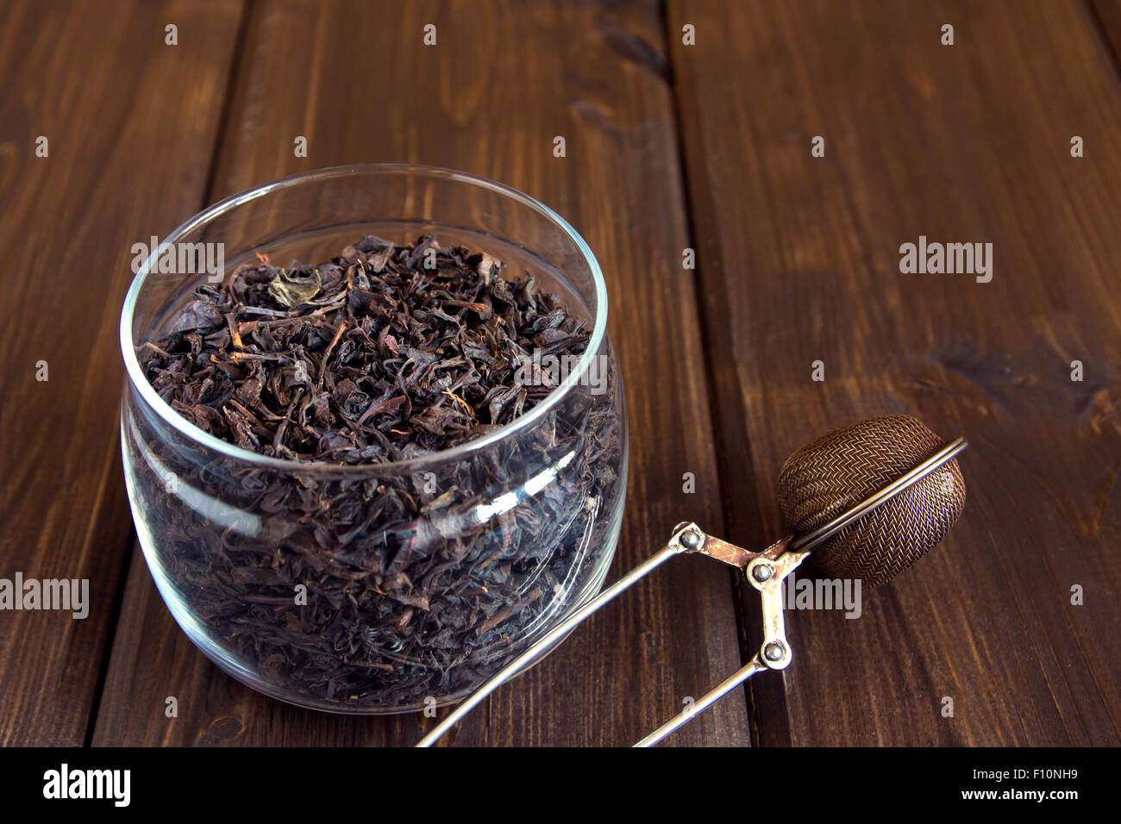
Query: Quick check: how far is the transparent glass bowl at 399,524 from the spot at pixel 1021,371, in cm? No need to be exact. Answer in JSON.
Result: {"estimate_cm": 20}
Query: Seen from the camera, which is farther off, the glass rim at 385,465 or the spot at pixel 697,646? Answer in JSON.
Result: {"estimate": "spot at pixel 697,646"}
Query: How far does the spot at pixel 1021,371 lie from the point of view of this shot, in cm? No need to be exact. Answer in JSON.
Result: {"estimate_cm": 46}
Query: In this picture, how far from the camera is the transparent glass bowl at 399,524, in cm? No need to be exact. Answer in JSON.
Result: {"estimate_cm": 34}
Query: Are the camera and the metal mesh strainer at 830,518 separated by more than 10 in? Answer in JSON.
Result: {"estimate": true}
